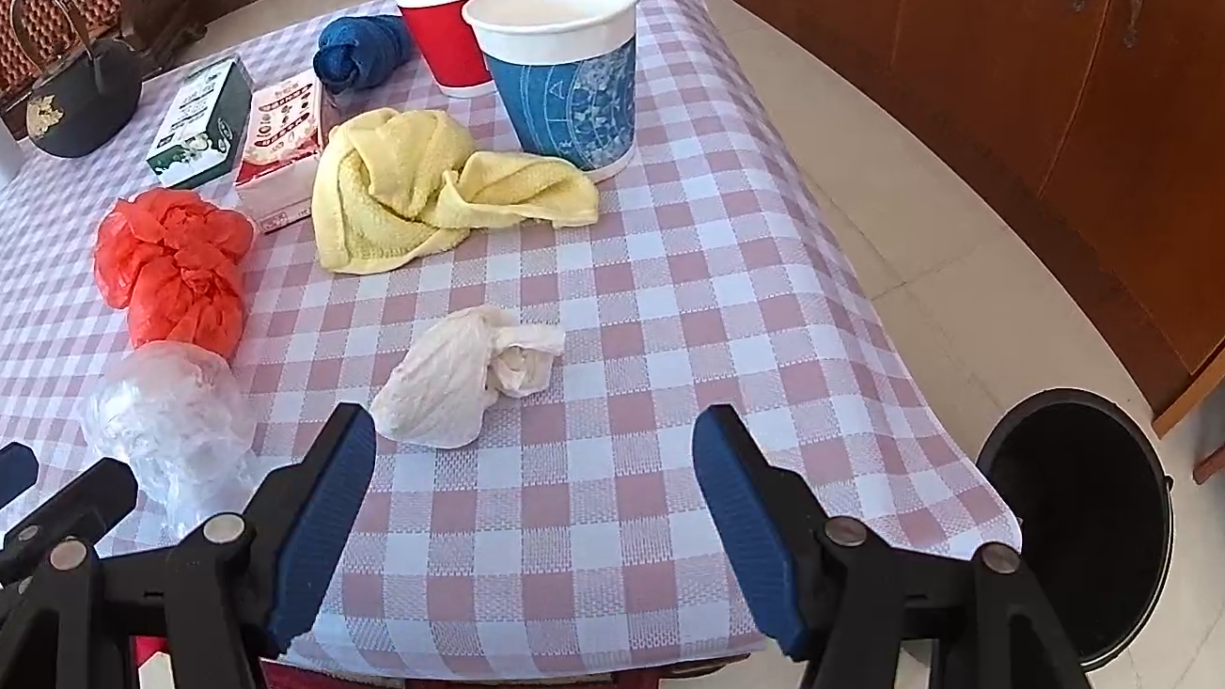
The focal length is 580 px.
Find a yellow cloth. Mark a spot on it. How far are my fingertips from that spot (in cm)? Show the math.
Where the fingertips would meet: at (536, 420), depth ≈ 12.9 cm
Yellow cloth: at (402, 184), depth ≈ 22.3 cm
Ahead = object depth − fingertip depth = 22.3 − 12.9 = 9.4 cm
Right of the fingertips ≈ -5.2 cm
Down from the fingertips ≈ -6.7 cm
Distance = √(ahead² + right² + down²) = √(9.4² + (-5.2)² + (-6.7)²) = 12.7 cm
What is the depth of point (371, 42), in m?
0.329
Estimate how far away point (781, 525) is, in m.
0.075
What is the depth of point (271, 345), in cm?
23.0
